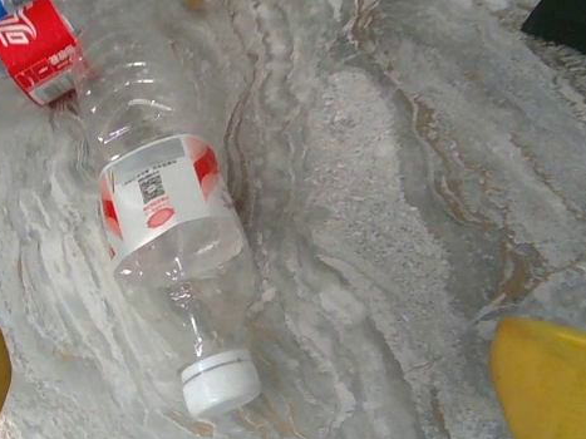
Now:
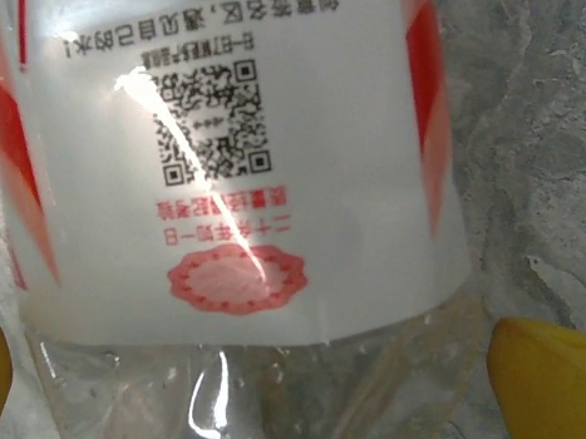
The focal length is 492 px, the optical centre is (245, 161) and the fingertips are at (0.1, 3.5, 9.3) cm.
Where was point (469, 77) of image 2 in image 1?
[275, 195]
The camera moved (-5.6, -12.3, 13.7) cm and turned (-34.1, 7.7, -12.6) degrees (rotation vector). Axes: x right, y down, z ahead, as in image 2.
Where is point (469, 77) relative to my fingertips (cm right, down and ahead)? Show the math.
Same point in image 1: (275, 195)
Lens distortion: small
With the camera's turn undone = (275, 195) rotated by (34.1, -7.7, 12.6) degrees = (234, -124)
Shift in x = 234 - 469 = -235 px
Pixels from centre = 234 - 245 = -11 px
Depth = (focal length × move right - pixels from centre × move ahead) / shift = (492 × (-5.6) - (-11) × 13.7) / (-235) = (-2755.2 - (-150.7)) / (-235) = -2604.5 / (-235) = 11.1 cm
Right of the camera = (x - centre x) × depth / focal length = (469 - 245) × 11.1 / 492 = 5.1 cm
Down from the camera = (y - centre y) × depth / focal length = (77 - 161) × 11.1 / 492 = -1.9 cm
From the fingertips = (right, down, depth) - fingertips = (5.1, -1.9, 11.1) - (0.1, 3.5, 9.3) = (5.0, -5.4, 1.8) cm
If I closed now, would that point be between the fingertips? no
